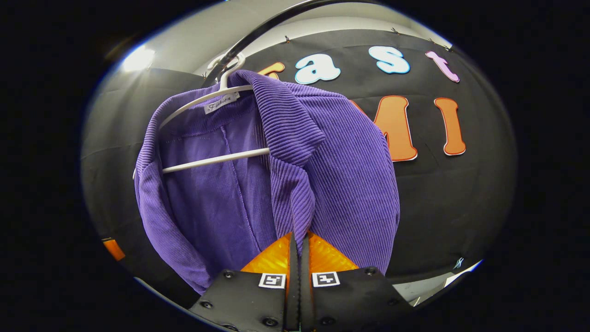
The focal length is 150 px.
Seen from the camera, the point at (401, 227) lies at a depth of 51 centimeters.
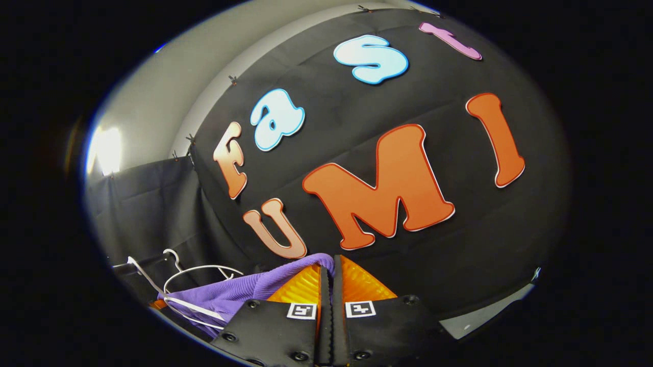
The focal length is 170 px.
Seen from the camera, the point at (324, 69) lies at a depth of 40 centimeters.
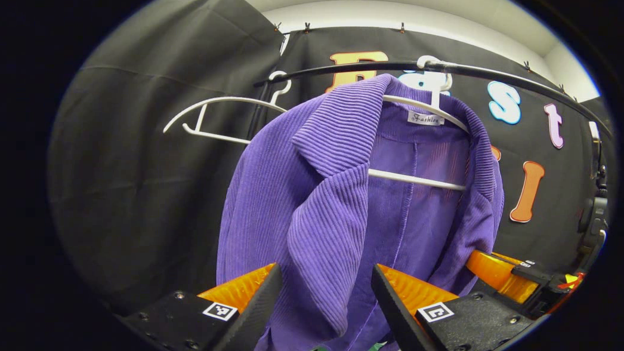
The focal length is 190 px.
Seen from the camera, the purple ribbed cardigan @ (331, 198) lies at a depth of 14 centimeters.
